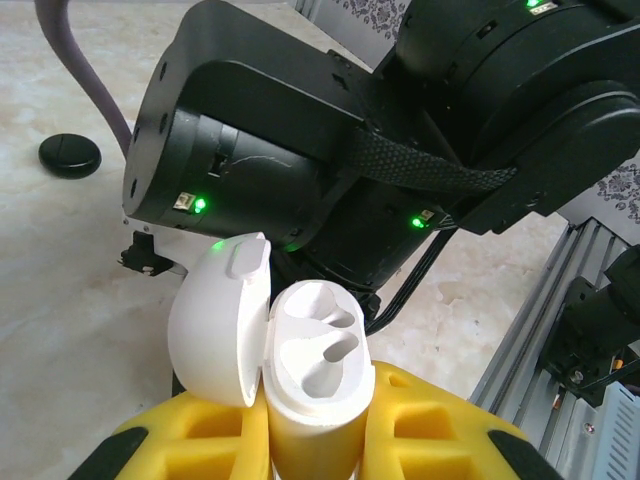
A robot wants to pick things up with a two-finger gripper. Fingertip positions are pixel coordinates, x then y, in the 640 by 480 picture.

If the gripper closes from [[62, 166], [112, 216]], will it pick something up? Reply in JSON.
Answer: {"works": false, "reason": "finger_hits_object"}

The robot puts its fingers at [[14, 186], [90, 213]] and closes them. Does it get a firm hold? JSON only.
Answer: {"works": false, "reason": "misses"}

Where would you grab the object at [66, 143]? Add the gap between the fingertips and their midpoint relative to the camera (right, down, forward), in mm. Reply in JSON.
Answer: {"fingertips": [[25, 161], [113, 161]], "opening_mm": 71, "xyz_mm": [-225, -76, 362]}

